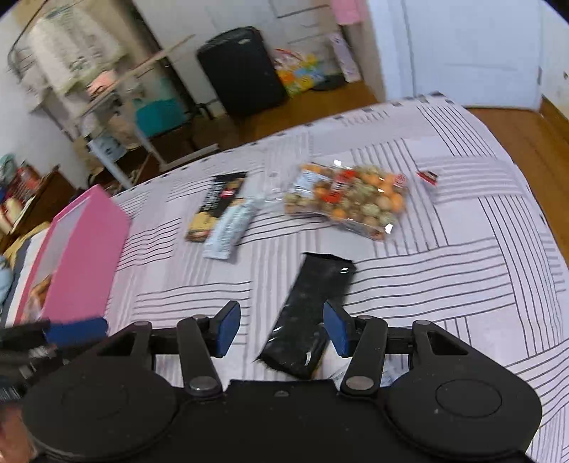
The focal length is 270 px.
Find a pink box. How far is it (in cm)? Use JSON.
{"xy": [78, 256], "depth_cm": 33.5}
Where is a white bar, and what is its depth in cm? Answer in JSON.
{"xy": [231, 228], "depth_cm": 31.8}
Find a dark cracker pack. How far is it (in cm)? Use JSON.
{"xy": [218, 206], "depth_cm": 36.9}
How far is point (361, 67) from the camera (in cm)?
125.0
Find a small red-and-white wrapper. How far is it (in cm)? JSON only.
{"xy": [429, 177], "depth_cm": 24.9}
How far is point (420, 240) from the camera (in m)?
0.244
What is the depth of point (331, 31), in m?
1.221
